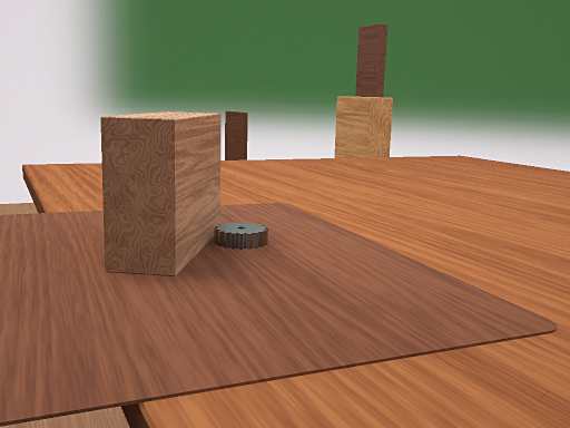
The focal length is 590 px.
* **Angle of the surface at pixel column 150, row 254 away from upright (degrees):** 0 degrees
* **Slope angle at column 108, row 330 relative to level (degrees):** 0 degrees
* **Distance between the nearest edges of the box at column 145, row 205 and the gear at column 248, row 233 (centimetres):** 0.5 cm
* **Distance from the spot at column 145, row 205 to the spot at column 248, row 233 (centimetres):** 12.9 cm
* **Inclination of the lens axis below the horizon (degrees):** 11 degrees
